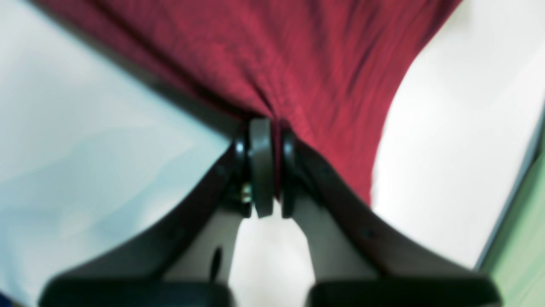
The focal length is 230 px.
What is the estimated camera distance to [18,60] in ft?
0.32

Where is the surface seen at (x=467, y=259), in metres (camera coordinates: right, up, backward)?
(0.164, -0.089, -0.195)

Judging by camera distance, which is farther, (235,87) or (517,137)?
(517,137)

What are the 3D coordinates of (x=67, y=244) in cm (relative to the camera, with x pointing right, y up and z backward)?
(-10.3, -4.6, -11.5)

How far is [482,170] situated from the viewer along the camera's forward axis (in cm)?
18.2

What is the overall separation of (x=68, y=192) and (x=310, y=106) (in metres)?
0.13

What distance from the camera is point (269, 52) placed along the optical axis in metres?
0.12

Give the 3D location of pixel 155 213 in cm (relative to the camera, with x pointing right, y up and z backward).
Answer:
(-6.3, -3.2, -12.4)

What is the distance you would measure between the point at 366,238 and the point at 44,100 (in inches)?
5.54

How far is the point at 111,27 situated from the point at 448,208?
9.60 inches

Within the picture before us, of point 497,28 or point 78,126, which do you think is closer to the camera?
point 78,126

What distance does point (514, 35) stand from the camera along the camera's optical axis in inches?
6.59

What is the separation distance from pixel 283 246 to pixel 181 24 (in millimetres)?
134

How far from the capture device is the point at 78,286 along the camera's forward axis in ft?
0.13

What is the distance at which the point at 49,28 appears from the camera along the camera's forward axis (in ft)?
0.33

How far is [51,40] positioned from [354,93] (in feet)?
0.51

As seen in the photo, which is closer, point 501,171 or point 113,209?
point 113,209

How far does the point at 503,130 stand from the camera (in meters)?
0.18

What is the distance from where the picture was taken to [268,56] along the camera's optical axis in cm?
12.4

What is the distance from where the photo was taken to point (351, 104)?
0.14m

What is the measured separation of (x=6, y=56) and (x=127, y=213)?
85mm
